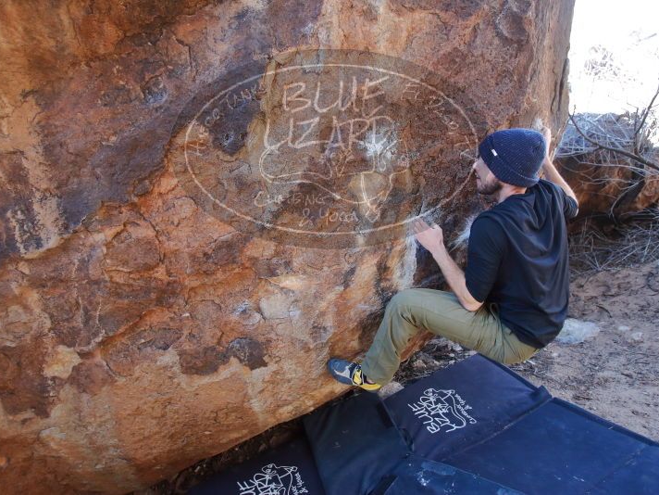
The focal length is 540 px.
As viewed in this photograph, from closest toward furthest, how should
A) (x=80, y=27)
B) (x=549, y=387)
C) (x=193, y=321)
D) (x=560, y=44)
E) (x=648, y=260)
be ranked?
(x=80, y=27) → (x=193, y=321) → (x=560, y=44) → (x=549, y=387) → (x=648, y=260)

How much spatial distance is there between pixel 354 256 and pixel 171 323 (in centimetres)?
66

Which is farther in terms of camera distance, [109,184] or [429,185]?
[429,185]

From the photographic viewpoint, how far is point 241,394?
1.94 metres

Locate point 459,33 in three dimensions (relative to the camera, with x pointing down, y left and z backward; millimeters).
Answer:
(-736, -449, -1848)

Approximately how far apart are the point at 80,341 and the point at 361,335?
0.98m

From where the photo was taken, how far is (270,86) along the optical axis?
1.65 m

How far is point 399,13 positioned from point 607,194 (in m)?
3.19

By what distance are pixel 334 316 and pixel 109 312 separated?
2.50 ft

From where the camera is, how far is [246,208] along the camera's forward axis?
1.73m

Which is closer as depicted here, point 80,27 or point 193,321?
point 80,27

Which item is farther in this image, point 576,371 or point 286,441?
point 576,371

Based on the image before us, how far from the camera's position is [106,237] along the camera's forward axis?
5.36 feet

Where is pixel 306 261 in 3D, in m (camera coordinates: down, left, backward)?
(0.05, 0.08, -1.85)

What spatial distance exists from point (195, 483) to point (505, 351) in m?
1.44

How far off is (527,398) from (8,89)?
7.82ft

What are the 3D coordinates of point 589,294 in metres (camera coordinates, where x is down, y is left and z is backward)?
(0.32, -1.80, -3.70)

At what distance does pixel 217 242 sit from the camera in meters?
1.72

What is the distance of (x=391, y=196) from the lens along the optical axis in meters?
1.93

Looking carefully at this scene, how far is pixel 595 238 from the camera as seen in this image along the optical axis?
174 inches

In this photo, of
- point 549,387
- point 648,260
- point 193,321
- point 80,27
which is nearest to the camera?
point 80,27

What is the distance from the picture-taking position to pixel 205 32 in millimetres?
1596

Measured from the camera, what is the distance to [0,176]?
1543 mm
